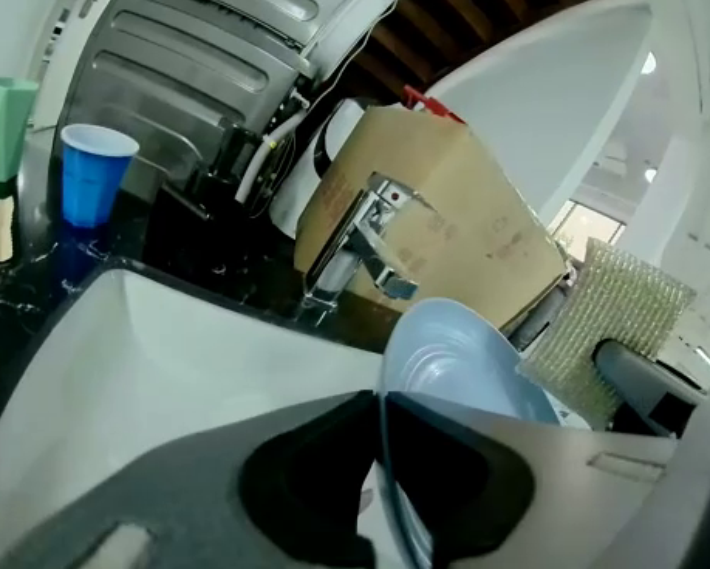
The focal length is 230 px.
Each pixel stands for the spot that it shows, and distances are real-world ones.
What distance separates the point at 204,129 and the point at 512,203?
1.984ft

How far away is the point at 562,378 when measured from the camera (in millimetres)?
134

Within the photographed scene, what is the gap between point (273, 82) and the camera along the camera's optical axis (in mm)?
364

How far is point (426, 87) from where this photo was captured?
1.465m

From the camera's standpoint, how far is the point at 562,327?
0.134 metres

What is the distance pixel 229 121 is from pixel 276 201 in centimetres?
111.1

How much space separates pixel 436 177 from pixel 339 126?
994mm

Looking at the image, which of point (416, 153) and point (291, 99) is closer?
point (416, 153)

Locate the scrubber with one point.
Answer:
(621, 325)

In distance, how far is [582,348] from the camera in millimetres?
123

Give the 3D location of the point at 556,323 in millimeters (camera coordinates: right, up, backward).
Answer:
(149, -31, -137)

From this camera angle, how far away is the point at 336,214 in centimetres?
46.3

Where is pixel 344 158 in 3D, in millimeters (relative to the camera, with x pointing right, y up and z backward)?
(-32, 332, -568)

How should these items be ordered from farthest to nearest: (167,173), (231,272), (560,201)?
(560,201) → (167,173) → (231,272)

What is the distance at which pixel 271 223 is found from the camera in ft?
3.828

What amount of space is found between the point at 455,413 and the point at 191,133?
60.6 cm

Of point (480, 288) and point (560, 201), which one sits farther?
point (560, 201)

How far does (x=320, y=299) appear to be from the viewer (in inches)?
11.44
